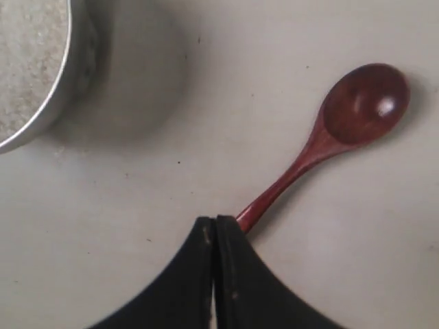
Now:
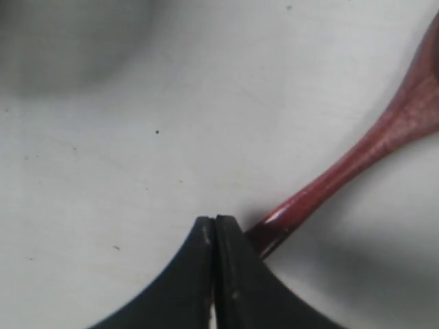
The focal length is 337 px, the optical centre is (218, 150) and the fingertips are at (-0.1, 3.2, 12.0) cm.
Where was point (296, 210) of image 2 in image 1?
[259, 205]
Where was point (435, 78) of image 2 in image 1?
[326, 130]
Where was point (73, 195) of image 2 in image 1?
[124, 204]
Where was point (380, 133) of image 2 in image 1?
[302, 159]
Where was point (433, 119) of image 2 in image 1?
[328, 151]
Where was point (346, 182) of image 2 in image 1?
[286, 188]
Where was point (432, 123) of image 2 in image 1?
[327, 153]
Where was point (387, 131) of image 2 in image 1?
[306, 159]
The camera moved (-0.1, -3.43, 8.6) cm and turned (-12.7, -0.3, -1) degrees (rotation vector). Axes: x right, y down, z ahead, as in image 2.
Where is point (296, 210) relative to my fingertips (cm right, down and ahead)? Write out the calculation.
In image 1: (259, 205)
Lens distortion: small
With the camera's turn undone = (259, 205) rotated by (12.7, 0.3, 1) degrees = (260, 131)
Parallax in y = 131 - 210 = -79 px
Pixels from centre = 131 - 150 = -19 px
Depth = (focal length * move down - pixels from centre * move ahead) / parallax = (337 * (-3.43) - (-19) * 8.6) / (-79) = (-1155.91 - (-163.4)) / (-79) = -992.51 / (-79) = 12.6 cm
Right of the camera = (x - centre x) * depth / focal length = (296 - 218) * 12.6 / 337 = 2.9 cm
Down from the camera = (y - centre y) * depth / focal length = (210 - 150) * 12.6 / 337 = 2.2 cm
From the fingertips = (right, down, depth) - fingertips = (2.9, 2.2, 12.6) - (-0.1, 3.2, 12.0) = (3.0, -1.0, 0.6) cm
If I closed now, would that point be between the fingertips? maybe
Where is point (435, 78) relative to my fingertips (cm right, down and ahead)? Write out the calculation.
In image 1: (326, 130)
Lens distortion: small
With the camera's turn undone = (326, 130) rotated by (12.7, 0.3, 1) degrees = (333, 55)
Parallax in x = 333 - 435 = -102 px
Pixels from centre = 333 - 218 = 115 px
Depth = (focal length * move right - pixels from centre * move ahead) / parallax = (337 * (-0.1) - 115 * 8.6) / (-102) = (-33.7 - 989) / (-102) = -1022.7 / (-102) = 10.0 cm
Right of the camera = (x - centre x) * depth / focal length = (435 - 218) * 10.0 / 337 = 6.4 cm
Down from the camera = (y - centre y) * depth / focal length = (78 - 150) * 10.0 / 337 = -2.1 cm
From the fingertips = (right, down, depth) - fingertips = (6.4, -2.1, 10.0) - (-0.1, 3.2, 12.0) = (6.5, -5.3, -2.0) cm
If I closed now, would that point be between the fingertips? no
